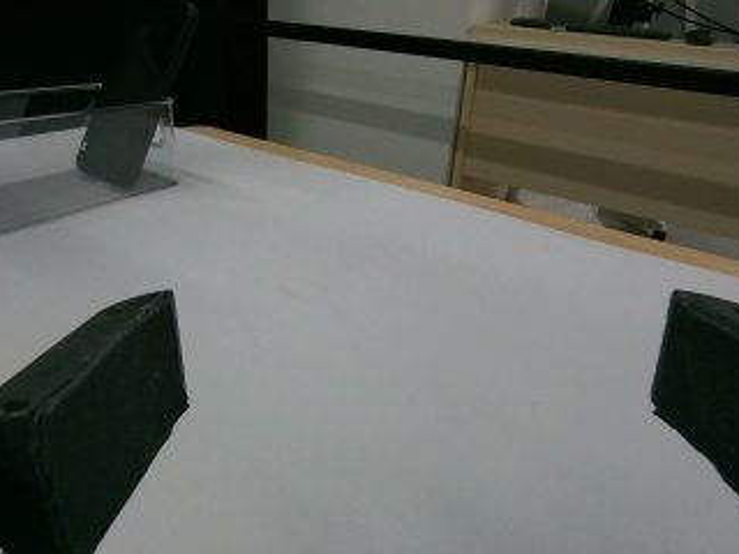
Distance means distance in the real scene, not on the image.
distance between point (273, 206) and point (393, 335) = 19.9 cm
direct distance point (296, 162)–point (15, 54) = 88.5 cm
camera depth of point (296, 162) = 53.1 cm
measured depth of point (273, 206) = 41.8 cm
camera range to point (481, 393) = 23.1 cm
